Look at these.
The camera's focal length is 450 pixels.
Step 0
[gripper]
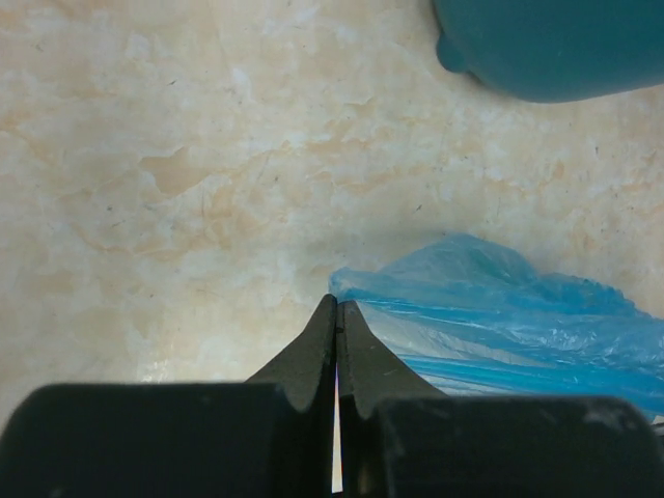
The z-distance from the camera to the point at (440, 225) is 37.9 cm.
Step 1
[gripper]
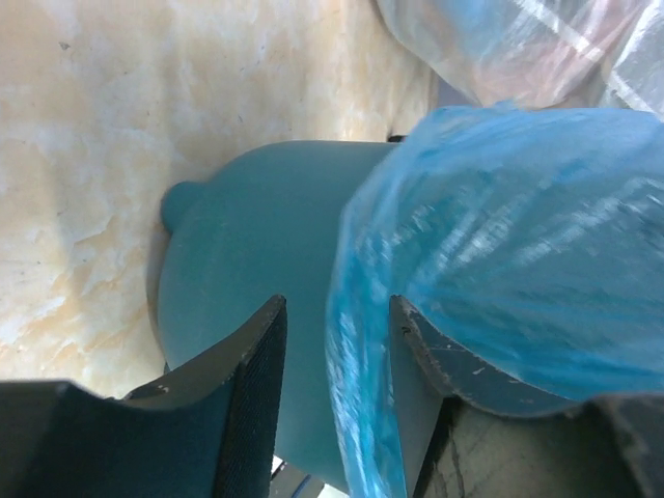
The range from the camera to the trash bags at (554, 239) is 14.5 cm.
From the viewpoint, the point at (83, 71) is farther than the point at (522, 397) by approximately 14.1 cm.
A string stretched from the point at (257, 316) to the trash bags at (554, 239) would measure 9.8 cm.
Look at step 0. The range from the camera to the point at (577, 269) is 44.6 cm.
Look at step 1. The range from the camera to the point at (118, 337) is 26.2 cm.
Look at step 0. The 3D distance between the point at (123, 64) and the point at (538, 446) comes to 31.5 cm.
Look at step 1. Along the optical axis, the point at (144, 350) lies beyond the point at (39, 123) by 8.1 cm.
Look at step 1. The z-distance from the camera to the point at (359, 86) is 48.3 cm.
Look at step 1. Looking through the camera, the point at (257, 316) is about 12.3 cm away.
